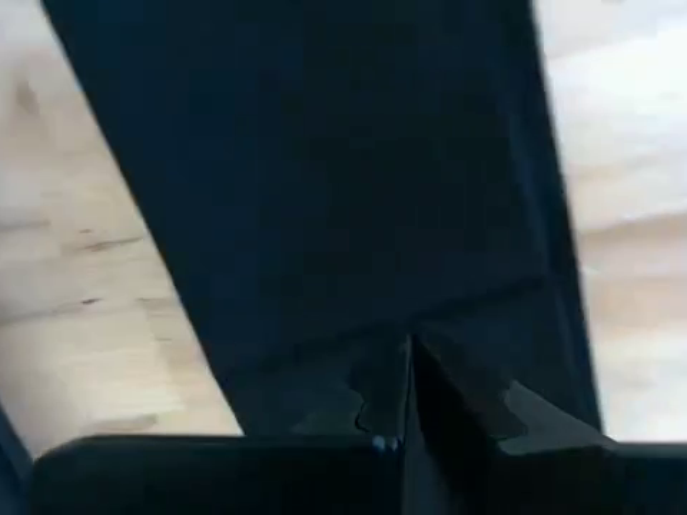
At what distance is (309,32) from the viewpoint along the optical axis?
0.414 ft

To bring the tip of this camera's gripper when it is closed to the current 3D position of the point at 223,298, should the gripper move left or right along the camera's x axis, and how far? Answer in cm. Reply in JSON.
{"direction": "left", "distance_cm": 5.2}

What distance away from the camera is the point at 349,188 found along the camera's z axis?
0.452 ft

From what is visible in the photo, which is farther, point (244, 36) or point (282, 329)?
point (282, 329)

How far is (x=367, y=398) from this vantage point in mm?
67

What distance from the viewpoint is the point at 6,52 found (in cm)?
13.8

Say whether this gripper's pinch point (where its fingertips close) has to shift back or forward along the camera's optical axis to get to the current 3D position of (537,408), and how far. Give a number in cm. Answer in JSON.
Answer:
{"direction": "back", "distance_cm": 4.5}

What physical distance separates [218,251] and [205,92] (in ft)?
0.157

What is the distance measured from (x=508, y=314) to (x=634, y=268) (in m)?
0.039

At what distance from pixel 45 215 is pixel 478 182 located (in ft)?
0.457

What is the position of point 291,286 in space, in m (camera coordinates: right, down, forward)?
(-0.017, 0.009, 0.150)

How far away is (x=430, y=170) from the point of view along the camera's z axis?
0.134 metres

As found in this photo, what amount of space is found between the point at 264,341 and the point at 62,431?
3.85 inches

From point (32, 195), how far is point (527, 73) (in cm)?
15.6

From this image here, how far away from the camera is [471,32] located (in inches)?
4.79

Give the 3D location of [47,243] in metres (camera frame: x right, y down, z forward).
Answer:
(-0.100, -0.005, 0.157)

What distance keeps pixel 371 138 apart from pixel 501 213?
44 millimetres

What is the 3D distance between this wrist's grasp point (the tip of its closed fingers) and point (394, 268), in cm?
3.9

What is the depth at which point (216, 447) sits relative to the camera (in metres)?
0.034

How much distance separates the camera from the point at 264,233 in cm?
14.5

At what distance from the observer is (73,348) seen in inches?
6.70

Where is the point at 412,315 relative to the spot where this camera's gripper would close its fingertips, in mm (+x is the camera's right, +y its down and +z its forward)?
(10, -1, 39)

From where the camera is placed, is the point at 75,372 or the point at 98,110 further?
the point at 75,372

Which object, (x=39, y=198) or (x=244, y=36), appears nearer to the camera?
(x=244, y=36)

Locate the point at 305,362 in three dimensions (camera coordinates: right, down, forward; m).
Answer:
(-0.013, 0.036, 0.158)
